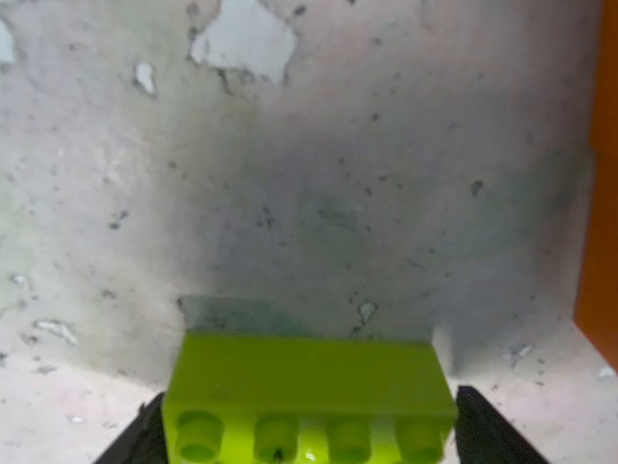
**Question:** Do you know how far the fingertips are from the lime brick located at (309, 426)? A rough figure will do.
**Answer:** 0.02 metres

